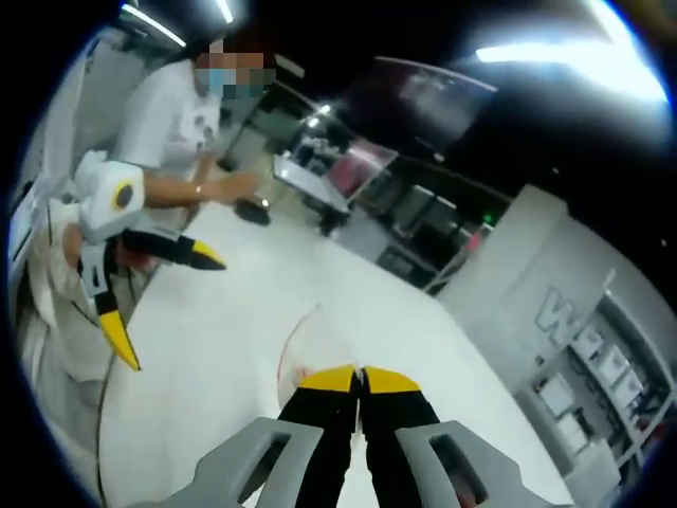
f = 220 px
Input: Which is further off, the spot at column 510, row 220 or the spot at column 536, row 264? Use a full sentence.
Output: Looking at the spot at column 510, row 220 and the spot at column 536, row 264, the one further back is the spot at column 510, row 220.
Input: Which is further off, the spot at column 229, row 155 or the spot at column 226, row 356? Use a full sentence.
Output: Looking at the spot at column 229, row 155 and the spot at column 226, row 356, the one further back is the spot at column 229, row 155.
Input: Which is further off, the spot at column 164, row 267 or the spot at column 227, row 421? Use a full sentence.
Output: Looking at the spot at column 164, row 267 and the spot at column 227, row 421, the one further back is the spot at column 164, row 267.
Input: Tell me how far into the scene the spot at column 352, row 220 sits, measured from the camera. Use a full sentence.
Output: From the lens, the spot at column 352, row 220 is about 2.88 m away.
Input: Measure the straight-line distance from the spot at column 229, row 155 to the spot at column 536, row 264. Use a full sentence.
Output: Measured point to point, the spot at column 229, row 155 and the spot at column 536, row 264 are 4.66 m apart.
